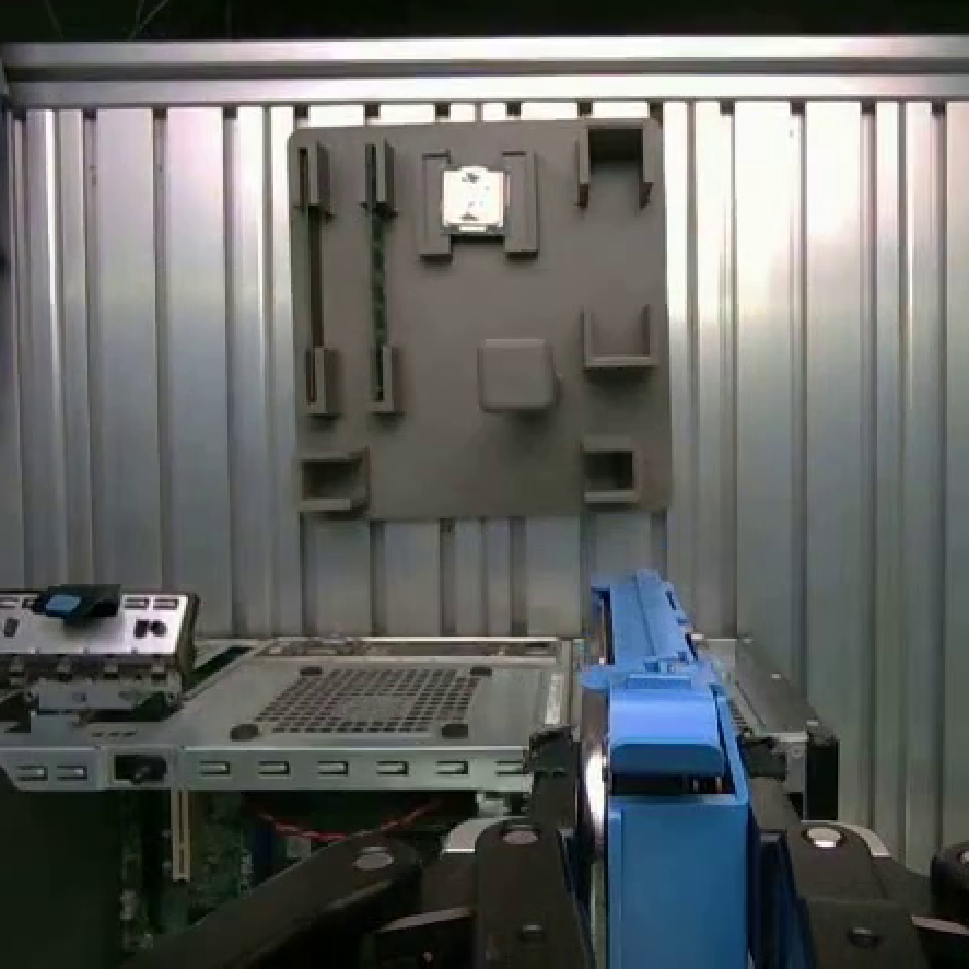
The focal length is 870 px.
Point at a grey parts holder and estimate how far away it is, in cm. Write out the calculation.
Pixel: (482, 292)
Endpoints: (474, 126), (485, 515)
Apparent size = sqrt((485 - 474)**2 + (515 - 126)**2) = 389 px
Physical size ~ 21.3 cm
Depth = focal length * physical size / apparent size = 870 * 21.3 / 389 = 47.6 cm
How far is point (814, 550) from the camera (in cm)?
48.7
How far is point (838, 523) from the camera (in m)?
0.487
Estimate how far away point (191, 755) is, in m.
0.316
